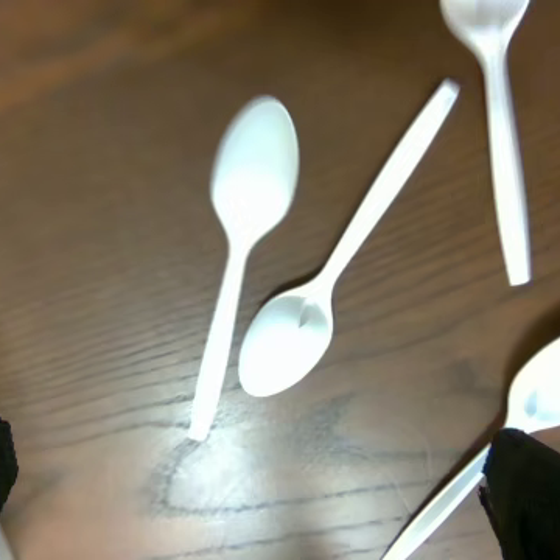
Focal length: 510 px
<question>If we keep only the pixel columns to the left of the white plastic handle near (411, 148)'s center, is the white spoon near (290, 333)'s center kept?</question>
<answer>yes</answer>
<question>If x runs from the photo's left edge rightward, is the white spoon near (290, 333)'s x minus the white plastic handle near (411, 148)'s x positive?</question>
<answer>no</answer>
